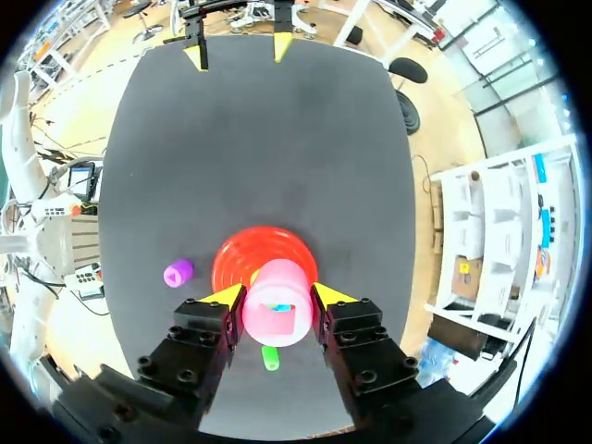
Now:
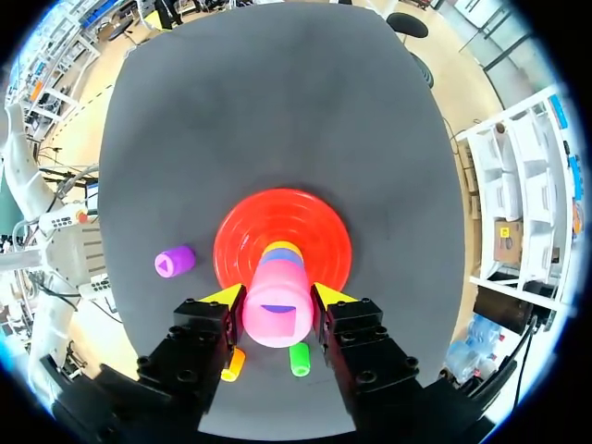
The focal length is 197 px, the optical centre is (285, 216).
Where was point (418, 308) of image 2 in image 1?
hidden
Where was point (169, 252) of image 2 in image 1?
[176, 266]
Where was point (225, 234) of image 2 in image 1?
[224, 258]
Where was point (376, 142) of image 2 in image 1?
[351, 197]
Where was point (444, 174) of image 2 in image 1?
[403, 225]
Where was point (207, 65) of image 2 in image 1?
[221, 94]
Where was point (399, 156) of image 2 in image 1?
[367, 210]
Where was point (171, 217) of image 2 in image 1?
[175, 235]
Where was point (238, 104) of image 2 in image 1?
[244, 145]
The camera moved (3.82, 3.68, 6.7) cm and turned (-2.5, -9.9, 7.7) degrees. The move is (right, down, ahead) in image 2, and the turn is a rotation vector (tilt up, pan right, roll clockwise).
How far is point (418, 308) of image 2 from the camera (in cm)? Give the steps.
Match in image 1: hidden, so can't triangulate
Estimated depth ~ 23.5 cm
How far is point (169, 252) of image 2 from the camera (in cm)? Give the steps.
Match in image 1: (176, 266)
Lens distortion: too large to triangulate
Estimated depth ~ 20.5 cm
